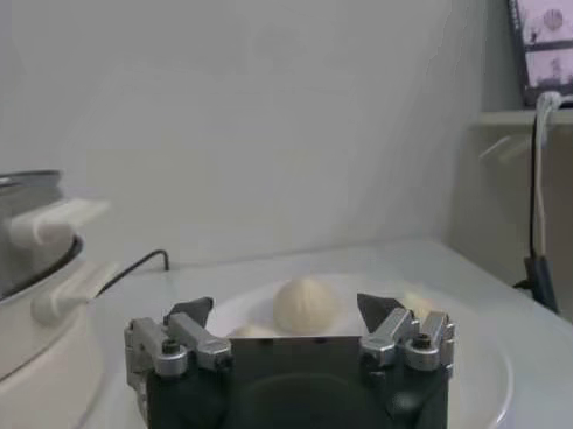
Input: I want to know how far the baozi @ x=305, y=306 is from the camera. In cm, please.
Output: The baozi @ x=305, y=306 sits about 44.5 centimetres away.
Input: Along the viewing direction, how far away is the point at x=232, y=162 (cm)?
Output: Looks like 67.8 centimetres.
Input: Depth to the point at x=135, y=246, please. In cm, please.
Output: Close to 68.4 centimetres.
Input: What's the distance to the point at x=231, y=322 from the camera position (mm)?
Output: About 460 millimetres.
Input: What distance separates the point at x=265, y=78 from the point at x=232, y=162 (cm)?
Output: I get 15.3 centimetres.
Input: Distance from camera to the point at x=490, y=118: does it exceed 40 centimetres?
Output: yes
